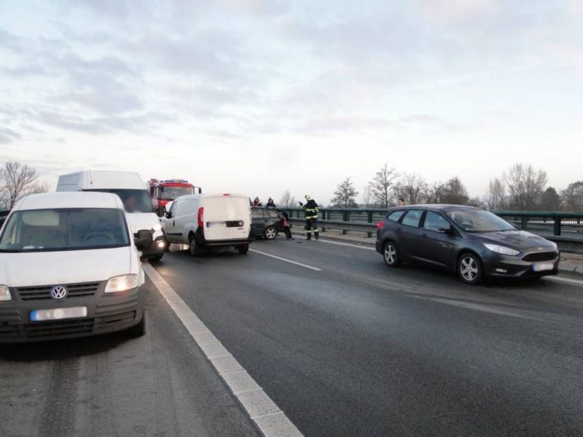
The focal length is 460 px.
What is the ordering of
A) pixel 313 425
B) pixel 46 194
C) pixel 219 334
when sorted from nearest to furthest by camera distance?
pixel 313 425 < pixel 219 334 < pixel 46 194

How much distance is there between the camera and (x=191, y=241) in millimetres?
14109

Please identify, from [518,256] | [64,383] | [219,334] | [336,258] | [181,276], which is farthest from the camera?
[336,258]

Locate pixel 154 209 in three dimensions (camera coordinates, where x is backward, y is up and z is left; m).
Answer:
(-12.72, 0.25, 3.80)

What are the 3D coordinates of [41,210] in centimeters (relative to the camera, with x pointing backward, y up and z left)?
(-591, 10, 323)

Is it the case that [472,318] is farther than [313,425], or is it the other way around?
[472,318]

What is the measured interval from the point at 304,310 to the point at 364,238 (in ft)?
40.5

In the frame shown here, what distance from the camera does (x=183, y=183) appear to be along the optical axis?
25.1 m

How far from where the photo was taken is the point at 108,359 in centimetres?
464

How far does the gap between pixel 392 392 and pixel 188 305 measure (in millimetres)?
4028

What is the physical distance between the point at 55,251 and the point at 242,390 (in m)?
2.93

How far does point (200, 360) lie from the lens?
4508 mm

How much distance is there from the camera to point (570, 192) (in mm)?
68125

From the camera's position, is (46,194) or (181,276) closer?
(46,194)

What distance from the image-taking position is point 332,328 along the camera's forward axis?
5.68 meters

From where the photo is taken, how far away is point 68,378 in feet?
13.5

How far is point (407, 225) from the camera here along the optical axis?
412 inches

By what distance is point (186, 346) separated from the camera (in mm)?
4984

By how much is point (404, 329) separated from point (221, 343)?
2.21 metres

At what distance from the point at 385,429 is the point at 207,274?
755cm

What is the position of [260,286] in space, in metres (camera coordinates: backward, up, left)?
(-8.58, -1.27, 0.58)

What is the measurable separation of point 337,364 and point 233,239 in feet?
32.1

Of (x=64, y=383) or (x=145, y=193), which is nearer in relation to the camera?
(x=64, y=383)
